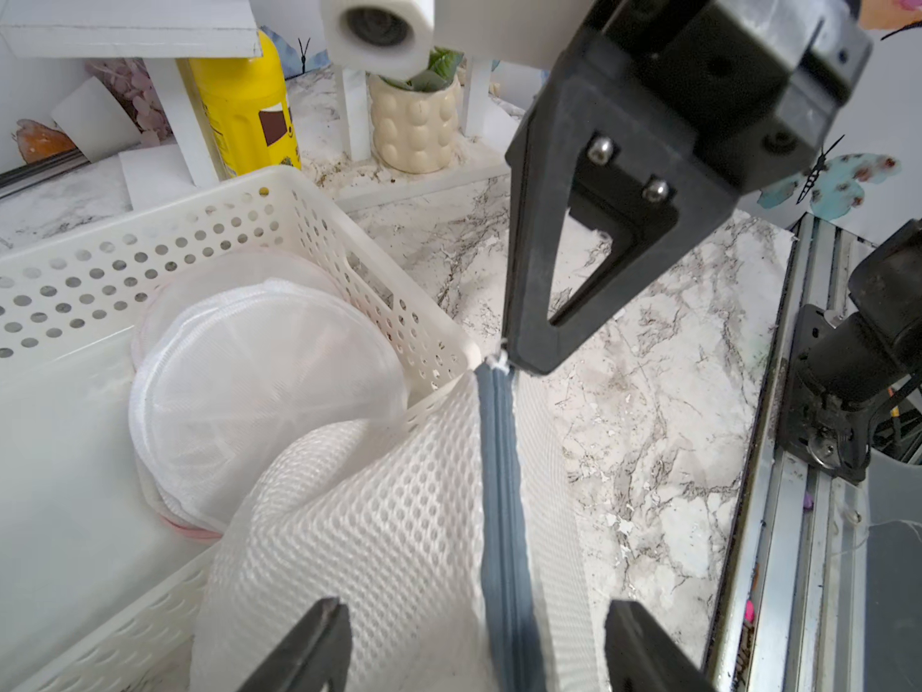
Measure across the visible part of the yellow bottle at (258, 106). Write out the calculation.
Actual size ≈ 6.9 cm
Edge pixels: (210, 122), (286, 97)
Size in pixels = √((286 - 210)² + (122 - 97)²) = 80 px
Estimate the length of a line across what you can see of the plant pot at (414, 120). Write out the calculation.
Actual size ≈ 9.4 cm
Edge pixels: (371, 123), (457, 127)
Size in pixels = √((457 - 371)² + (127 - 123)²) = 86 px
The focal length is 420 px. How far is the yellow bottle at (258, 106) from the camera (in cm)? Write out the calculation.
Depth = focal length × actual size / size in pixels = 420 × 6.9 / 80 = 36.2 cm
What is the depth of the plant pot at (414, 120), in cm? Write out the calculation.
Depth = focal length × actual size / size in pixels = 420 × 9.4 / 86 = 45.9 cm
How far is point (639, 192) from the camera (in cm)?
11.8
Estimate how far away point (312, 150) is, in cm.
48.6
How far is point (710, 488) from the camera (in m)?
0.342
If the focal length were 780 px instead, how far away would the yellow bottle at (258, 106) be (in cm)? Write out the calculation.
Depth = focal length × actual size / size in pixels = 780 × 6.9 / 80 = 67.3 cm
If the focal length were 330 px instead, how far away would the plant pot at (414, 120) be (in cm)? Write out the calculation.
Depth = focal length × actual size / size in pixels = 330 × 9.4 / 86 = 36.1 cm
